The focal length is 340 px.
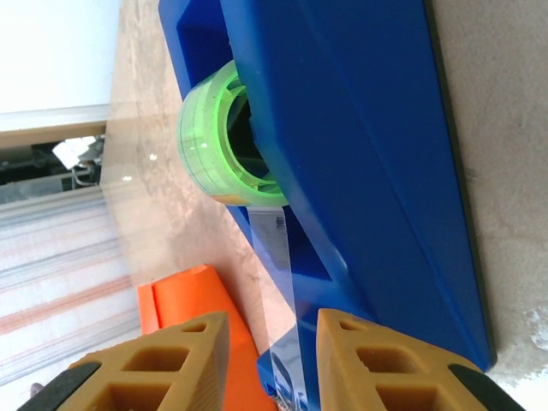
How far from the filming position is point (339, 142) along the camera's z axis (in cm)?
8.3

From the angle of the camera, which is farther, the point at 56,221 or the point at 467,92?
the point at 56,221

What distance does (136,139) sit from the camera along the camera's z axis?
453 mm

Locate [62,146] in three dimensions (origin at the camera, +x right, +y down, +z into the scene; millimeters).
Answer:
(-1619, -439, 2592)

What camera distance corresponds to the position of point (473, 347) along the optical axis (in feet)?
0.353

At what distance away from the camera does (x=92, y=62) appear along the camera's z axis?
0.517 metres

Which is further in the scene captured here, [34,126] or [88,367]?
[34,126]

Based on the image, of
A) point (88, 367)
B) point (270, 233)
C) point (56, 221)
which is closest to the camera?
point (88, 367)

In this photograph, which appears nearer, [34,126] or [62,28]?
[62,28]

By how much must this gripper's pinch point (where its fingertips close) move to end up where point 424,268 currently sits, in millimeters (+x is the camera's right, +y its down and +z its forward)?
(43, -15, 3)

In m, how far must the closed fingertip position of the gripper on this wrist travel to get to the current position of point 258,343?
0.211

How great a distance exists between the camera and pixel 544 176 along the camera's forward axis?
0.093 metres

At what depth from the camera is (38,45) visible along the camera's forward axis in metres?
0.450

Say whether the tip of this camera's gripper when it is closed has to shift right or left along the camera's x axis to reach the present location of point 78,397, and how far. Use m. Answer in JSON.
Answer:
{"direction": "left", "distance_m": 0.032}

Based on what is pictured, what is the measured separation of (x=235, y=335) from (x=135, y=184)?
337 mm

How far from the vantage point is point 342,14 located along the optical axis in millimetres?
82

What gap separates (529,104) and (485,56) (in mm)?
19

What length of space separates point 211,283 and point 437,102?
0.223m

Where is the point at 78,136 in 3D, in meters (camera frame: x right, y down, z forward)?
(-0.420, -0.145, 0.727)

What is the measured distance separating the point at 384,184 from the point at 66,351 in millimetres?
927

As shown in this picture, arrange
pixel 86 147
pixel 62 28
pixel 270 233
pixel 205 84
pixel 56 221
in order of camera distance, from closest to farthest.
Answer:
pixel 205 84 < pixel 270 233 < pixel 62 28 < pixel 56 221 < pixel 86 147

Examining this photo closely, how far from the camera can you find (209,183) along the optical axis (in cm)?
9.1

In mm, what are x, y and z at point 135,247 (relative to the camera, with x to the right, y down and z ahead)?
(-271, 88, 670)

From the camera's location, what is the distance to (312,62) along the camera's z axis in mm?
79

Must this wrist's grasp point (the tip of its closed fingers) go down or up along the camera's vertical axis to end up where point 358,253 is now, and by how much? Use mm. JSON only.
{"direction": "up", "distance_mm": 21}

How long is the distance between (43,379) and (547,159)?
969 millimetres

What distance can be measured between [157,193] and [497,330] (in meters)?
0.394
